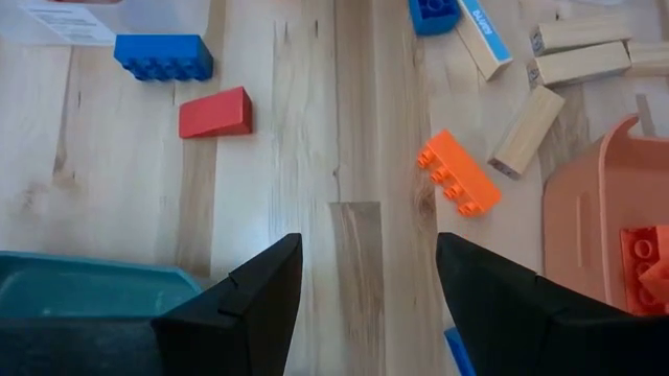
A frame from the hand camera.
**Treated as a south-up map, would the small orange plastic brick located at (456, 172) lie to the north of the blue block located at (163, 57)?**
Yes.

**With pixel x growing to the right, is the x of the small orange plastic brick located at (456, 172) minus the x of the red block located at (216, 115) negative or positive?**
Positive.

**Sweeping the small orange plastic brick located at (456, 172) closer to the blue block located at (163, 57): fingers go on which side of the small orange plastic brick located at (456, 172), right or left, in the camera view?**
Right.

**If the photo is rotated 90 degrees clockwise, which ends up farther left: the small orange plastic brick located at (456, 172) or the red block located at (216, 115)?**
The small orange plastic brick.

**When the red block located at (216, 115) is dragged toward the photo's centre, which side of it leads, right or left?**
Right.

